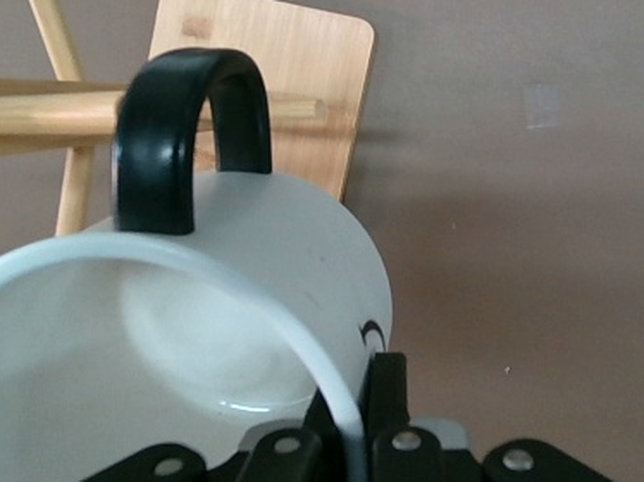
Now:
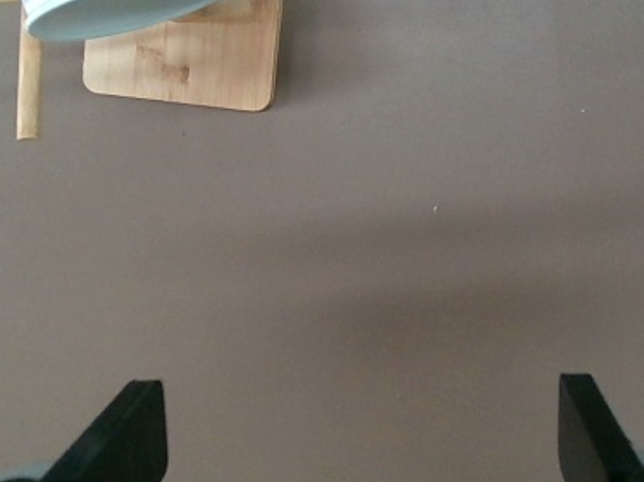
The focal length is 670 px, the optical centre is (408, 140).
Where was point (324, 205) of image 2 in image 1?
hidden
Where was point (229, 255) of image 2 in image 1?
hidden
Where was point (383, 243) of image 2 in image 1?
[443, 401]
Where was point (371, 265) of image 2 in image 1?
hidden
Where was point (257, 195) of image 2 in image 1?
hidden
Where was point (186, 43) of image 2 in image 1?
hidden
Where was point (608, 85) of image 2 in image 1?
out of view
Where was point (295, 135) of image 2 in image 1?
hidden
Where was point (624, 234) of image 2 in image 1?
out of view
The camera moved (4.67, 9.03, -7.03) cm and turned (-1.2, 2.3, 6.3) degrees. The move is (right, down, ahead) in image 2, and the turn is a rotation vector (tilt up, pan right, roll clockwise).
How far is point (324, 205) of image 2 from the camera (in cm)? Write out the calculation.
Match in image 1: hidden, so can't triangulate
Depth by eye ≈ 55.9 cm
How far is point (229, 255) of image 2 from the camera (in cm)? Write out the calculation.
Match in image 1: hidden, so can't triangulate
Depth by eye ≈ 56.7 cm
